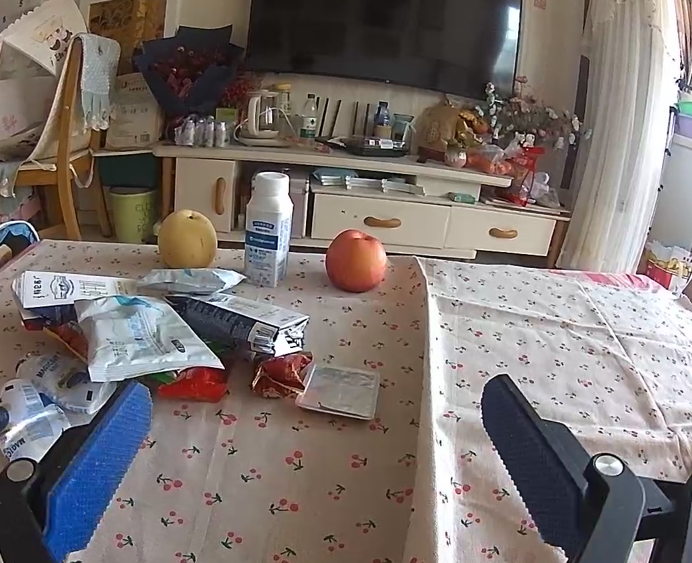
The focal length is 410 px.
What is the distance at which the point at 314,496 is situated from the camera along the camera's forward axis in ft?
0.796

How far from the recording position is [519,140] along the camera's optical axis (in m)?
1.640

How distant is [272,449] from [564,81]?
6.980ft

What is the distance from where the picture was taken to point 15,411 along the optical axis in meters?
0.211

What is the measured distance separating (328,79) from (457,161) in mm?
662

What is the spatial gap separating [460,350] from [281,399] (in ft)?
0.649

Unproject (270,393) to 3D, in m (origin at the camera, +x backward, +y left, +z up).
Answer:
(-0.320, 0.061, -0.092)

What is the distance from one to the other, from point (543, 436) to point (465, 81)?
1880 millimetres

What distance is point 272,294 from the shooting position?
48.3 cm

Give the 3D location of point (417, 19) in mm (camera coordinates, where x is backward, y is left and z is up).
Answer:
(-1487, -329, 1129)

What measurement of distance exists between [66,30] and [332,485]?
1621 mm

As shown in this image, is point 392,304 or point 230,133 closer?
point 392,304

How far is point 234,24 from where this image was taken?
57.58 inches

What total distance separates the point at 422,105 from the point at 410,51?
0.861 feet

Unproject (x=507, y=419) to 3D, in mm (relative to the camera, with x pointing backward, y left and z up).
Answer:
(-94, -42, -35)

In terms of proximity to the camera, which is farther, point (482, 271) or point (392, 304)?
point (482, 271)

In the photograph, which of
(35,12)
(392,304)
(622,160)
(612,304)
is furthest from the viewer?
(622,160)

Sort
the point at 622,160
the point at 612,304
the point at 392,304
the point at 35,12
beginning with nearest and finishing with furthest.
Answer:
the point at 392,304
the point at 612,304
the point at 35,12
the point at 622,160

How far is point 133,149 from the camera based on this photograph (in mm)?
1446

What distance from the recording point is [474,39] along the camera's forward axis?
1.540 metres

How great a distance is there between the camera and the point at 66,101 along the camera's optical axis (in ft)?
3.543

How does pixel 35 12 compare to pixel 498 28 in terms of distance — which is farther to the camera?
pixel 498 28

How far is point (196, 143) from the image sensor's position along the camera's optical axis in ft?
4.632
